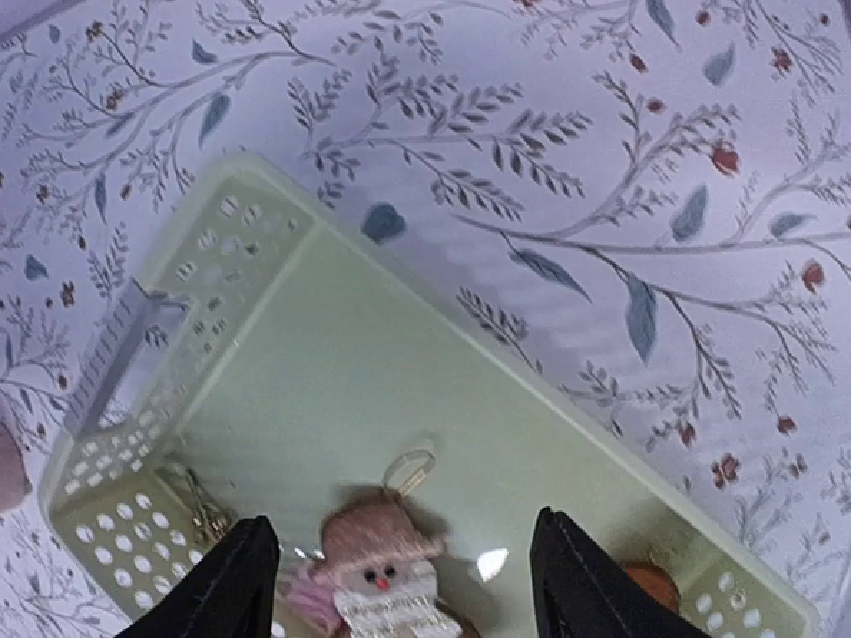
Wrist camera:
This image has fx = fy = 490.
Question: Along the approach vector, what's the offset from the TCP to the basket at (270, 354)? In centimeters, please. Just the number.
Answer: 14.3

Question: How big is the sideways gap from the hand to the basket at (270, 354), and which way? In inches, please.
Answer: left 2.5

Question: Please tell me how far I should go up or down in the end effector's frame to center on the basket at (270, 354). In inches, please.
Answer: down 1.7

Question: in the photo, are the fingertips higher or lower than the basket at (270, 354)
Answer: lower

